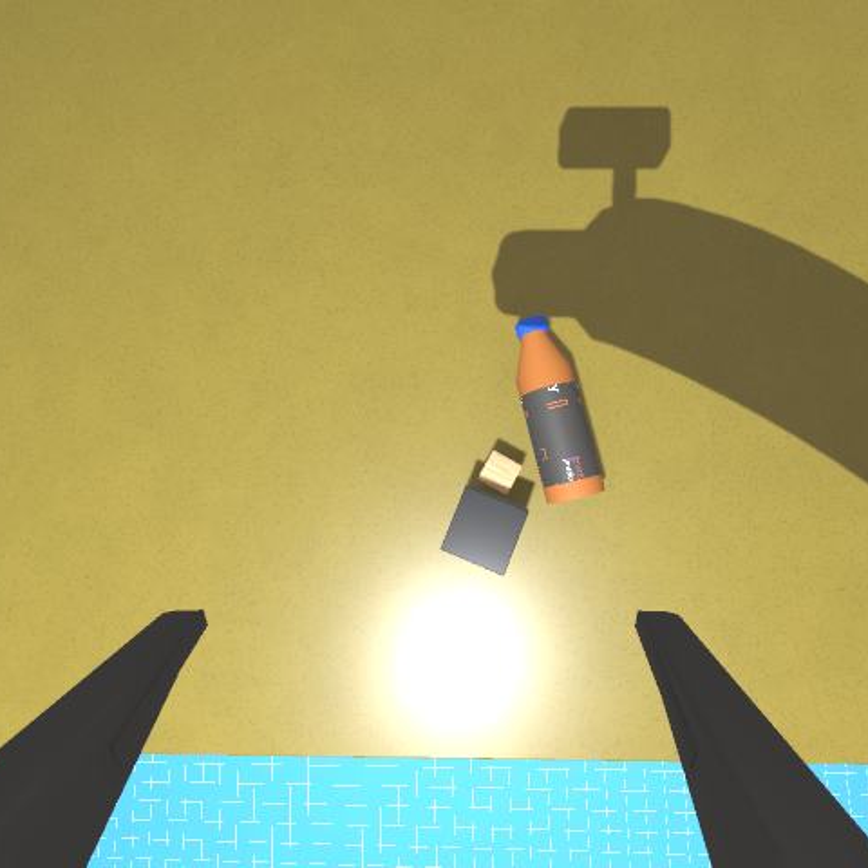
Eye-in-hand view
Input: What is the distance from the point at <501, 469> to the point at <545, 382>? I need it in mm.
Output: 88 millimetres
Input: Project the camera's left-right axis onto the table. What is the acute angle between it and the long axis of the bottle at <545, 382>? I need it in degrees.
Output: 77 deg
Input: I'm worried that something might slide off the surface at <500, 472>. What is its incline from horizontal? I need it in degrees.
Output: 0 deg
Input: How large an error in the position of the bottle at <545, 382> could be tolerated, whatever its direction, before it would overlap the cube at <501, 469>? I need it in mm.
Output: 13 millimetres
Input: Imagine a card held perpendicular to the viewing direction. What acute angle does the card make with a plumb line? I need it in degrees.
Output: 80 deg
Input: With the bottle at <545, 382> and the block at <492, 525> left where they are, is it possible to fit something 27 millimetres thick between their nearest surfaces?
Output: no
